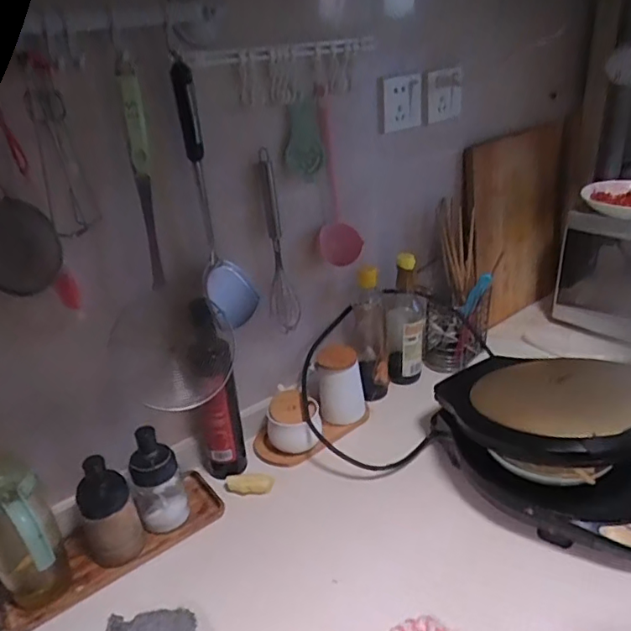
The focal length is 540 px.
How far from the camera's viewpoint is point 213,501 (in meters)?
0.777

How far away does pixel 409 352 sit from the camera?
3.190ft

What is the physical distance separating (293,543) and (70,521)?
293mm

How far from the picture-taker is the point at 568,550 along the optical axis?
0.671 m

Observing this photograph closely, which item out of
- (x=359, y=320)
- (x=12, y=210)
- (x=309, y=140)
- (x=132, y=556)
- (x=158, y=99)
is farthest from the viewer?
(x=359, y=320)

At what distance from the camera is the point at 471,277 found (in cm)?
102.8

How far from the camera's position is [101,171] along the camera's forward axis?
620 millimetres

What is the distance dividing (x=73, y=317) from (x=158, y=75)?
11.62 inches

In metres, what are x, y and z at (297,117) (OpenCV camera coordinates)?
(-0.025, -0.272, 0.739)

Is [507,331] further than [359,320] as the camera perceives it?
Yes

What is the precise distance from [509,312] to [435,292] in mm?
323

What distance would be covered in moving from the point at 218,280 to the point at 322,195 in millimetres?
207

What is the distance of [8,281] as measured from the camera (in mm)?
566

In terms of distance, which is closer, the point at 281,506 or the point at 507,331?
the point at 281,506

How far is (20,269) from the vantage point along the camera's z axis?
56.4cm

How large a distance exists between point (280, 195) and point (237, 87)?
155mm

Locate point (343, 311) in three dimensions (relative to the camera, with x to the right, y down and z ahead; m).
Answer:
(0.048, -0.006, 0.907)

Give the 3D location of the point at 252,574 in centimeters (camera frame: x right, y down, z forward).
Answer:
(-7.9, 32.6, 67.5)

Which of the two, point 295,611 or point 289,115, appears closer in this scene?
point 295,611

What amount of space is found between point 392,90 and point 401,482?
581 mm

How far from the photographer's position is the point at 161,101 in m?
0.620

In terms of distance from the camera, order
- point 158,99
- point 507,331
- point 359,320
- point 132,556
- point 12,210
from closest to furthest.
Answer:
point 12,210, point 158,99, point 132,556, point 359,320, point 507,331

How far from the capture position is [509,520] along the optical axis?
0.710m
